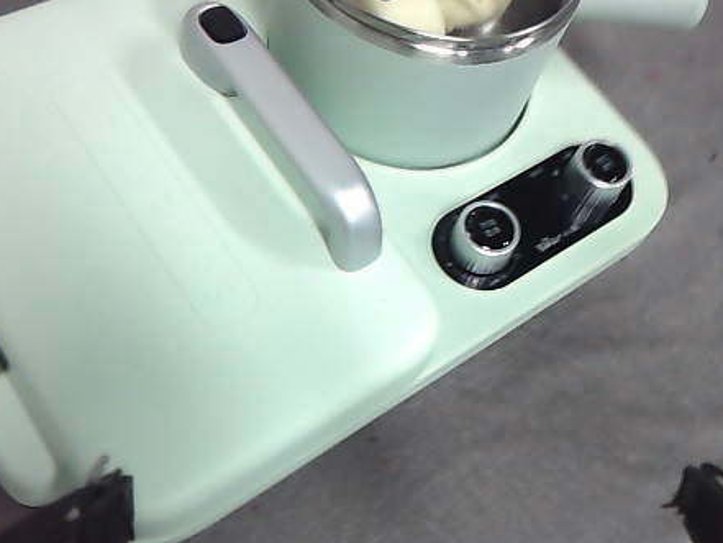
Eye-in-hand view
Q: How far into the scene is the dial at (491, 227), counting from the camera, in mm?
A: 372 mm
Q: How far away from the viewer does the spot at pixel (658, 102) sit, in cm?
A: 53.9 cm
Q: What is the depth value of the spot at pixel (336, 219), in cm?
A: 31.3 cm
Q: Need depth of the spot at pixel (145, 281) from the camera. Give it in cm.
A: 32.0 cm
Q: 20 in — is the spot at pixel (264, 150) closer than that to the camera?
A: yes
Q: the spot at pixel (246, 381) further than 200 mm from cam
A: yes
